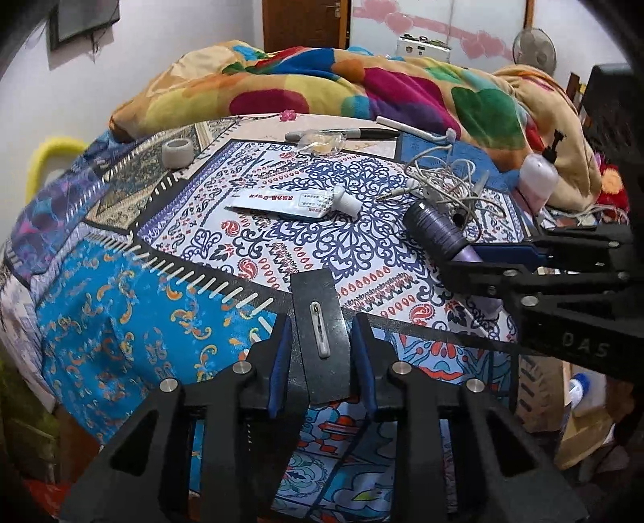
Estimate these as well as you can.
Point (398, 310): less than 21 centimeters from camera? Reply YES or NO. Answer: YES
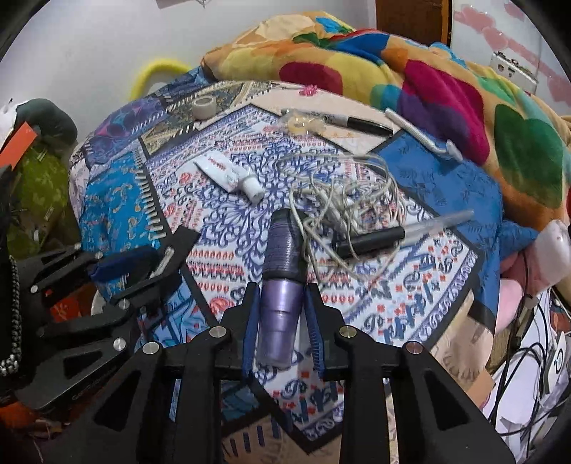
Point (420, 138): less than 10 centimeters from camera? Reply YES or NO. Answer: NO
